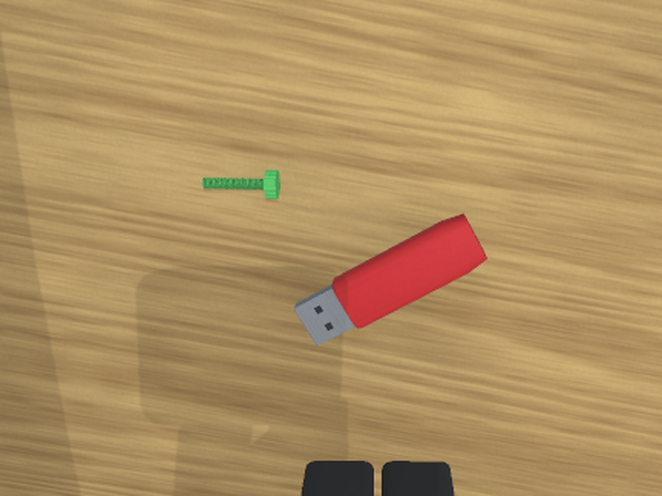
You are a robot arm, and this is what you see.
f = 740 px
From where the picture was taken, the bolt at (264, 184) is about 18.3 cm away.
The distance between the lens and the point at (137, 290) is 20.2 cm.
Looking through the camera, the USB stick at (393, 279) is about 18.4 cm away.
